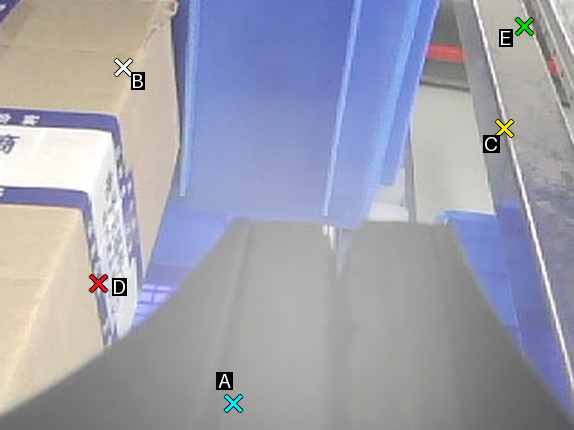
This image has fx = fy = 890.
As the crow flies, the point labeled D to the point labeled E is 44 cm.
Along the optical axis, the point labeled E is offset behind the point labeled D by 33 cm.
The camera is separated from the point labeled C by 50 cm.
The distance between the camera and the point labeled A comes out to 9 cm.
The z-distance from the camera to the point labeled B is 32 cm.
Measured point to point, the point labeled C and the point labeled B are 26 cm apart.
